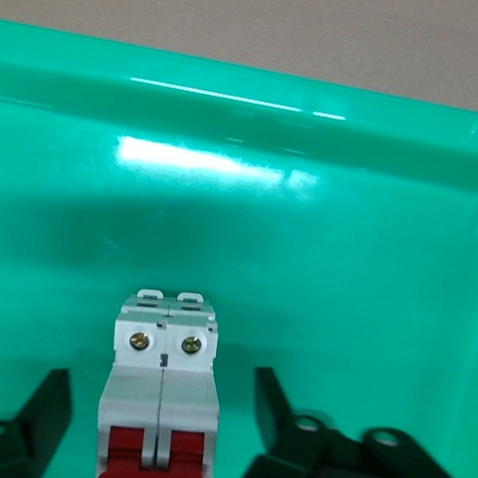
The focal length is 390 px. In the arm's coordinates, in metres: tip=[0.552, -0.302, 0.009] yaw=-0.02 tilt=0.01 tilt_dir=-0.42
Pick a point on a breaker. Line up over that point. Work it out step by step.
Breaker: pixel (159, 398)
Spot straight below the gripper: (162, 380)
Error right in the picture ≈ 0.002 m
Error up in the picture ≈ 0.016 m (measured in the arm's xy plane; from this camera angle, the point appears below the landing spot)
Picture right, in the arm's axes = (cos(yaw), sin(yaw)) = (cos(-0.02), sin(-0.02)) = (1.000, -0.020)
Picture up, in the arm's axes = (-sin(yaw), cos(yaw)) = (0.020, 1.000)
Move = error right * picture right + error up * picture up = 0.002 * (1.000, -0.020) + 0.016 * (0.020, 1.000) = (0.002, 0.016) m
Target = tip + move = (0.552, -0.302) + (0.002, 0.016) = (0.554, -0.286) m
Length of the move = sqrt(0.002^2 + 0.016^2) = 0.016 m
Lined up already (within 0.02 m)? 0.016 < 0.02, so yes
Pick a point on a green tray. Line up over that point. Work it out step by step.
Green tray: pixel (56, 173)
Spot straight below the gripper: (162, 380)
Error right in the picture ≈ -0.045 m
Error up in the picture ≈ 0.088 m
Picture right, in the arm's axes = (cos(yaw), sin(yaw)) = (cos(-0.02), sin(-0.02)) = (1.000, -0.020)
Picture up, in the arm's axes = (-sin(yaw), cos(yaw)) = (0.020, 1.000)
Move = error right * picture right + error up * picture up = -0.045 * (1.000, -0.020) + 0.088 * (0.020, 1.000) = (-0.043, 0.089) m
Target = tip + move = (0.552, -0.302) + (-0.043, 0.089) = (0.509, -0.213) m
Length of the move = sqrt((-0.043)^2 + 0.089^2) = 0.099 m
Lined up already (within 0.02 m)? 0.099 >= 0.02, so no
